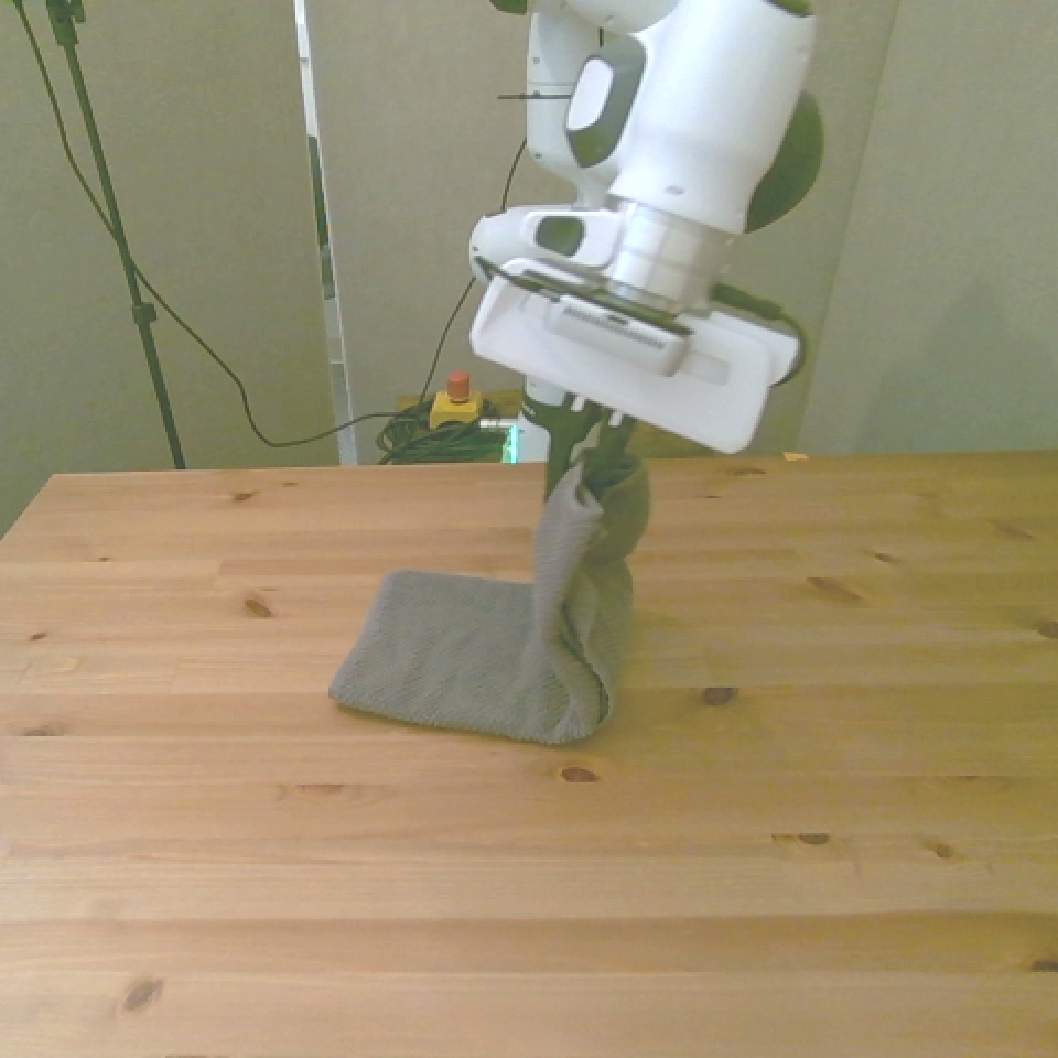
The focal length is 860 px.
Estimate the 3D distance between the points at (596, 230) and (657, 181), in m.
0.044
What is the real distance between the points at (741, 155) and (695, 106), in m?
0.038
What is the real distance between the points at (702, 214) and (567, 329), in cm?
10.9
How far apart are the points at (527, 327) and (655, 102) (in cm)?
15.2
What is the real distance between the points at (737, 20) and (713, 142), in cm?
6.0
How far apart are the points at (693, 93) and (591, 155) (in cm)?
9.4
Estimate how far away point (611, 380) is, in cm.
56.7
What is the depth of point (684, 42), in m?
0.479
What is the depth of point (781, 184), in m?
0.582
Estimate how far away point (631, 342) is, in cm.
55.7
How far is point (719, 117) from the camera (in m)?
0.477
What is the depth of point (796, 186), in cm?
58.5
